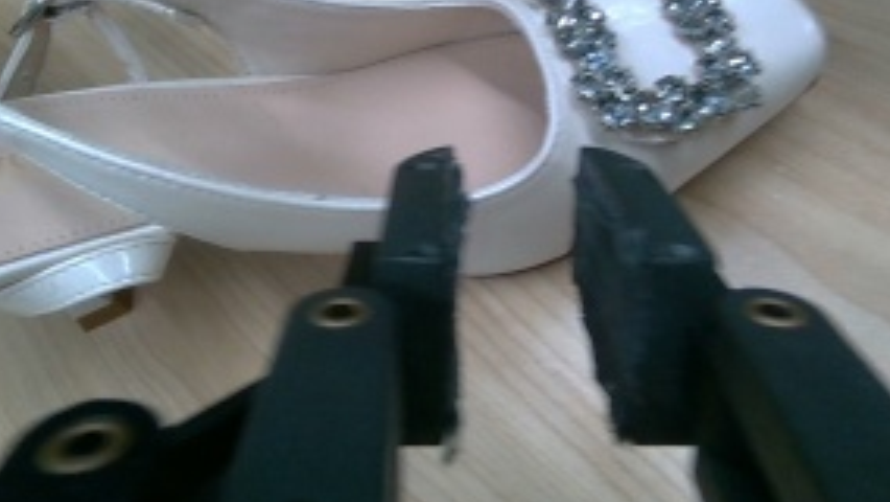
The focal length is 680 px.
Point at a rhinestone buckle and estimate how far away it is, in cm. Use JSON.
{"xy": [656, 114], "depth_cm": 14.2}
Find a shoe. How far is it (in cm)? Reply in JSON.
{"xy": [111, 186], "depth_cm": 14.5}
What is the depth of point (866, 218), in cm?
16.1
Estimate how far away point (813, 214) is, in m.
0.16
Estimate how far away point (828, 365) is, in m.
0.06
